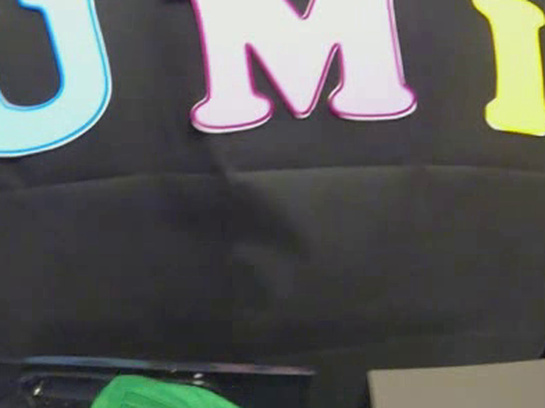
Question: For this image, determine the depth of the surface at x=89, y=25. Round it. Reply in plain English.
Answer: The depth is 58 centimeters.

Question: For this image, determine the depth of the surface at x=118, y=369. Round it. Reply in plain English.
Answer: The depth is 34 centimeters.

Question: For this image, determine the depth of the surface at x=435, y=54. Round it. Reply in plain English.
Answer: The depth is 69 centimeters.

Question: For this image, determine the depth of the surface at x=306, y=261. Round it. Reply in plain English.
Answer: The depth is 78 centimeters.

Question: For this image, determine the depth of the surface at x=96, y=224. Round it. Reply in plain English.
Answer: The depth is 69 centimeters.

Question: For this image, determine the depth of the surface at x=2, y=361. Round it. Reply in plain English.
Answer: The depth is 34 centimeters.

